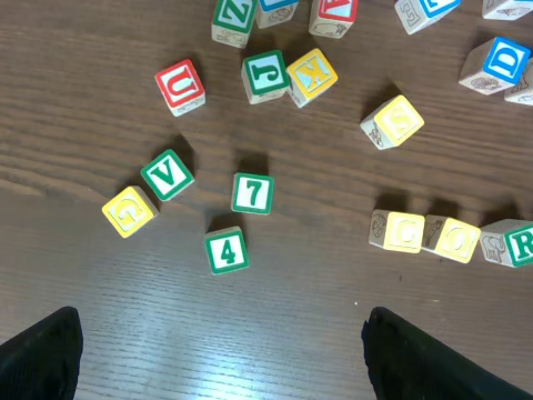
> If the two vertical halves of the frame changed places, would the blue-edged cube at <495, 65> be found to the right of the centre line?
no
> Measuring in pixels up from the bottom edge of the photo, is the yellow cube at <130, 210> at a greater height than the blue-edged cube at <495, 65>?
no
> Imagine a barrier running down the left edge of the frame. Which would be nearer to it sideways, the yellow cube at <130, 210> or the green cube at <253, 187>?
the yellow cube
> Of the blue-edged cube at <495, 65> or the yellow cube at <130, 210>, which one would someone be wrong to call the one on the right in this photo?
the yellow cube
